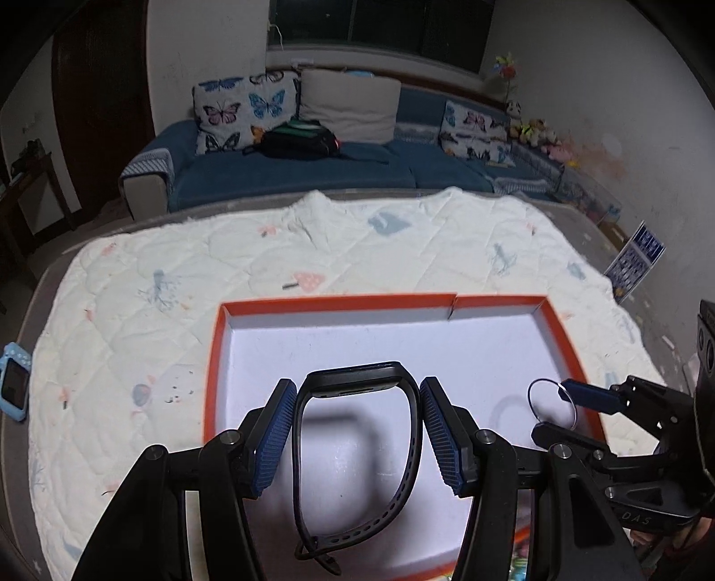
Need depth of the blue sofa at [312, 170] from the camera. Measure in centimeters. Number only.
110.0
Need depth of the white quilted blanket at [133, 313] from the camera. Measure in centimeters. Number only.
19.7
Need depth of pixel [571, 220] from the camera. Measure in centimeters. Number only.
46.8
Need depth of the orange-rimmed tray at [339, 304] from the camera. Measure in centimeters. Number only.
20.1
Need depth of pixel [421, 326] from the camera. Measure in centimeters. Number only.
22.6
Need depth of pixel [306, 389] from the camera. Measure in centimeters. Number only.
11.1
